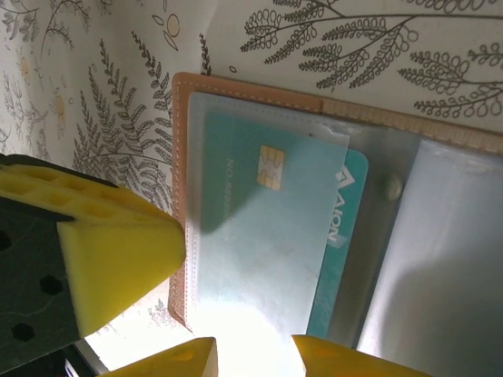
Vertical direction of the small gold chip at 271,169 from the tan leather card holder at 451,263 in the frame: up
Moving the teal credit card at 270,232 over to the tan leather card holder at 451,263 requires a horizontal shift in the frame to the right.
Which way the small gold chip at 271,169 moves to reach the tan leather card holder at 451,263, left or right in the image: right.
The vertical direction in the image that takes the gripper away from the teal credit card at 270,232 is down.
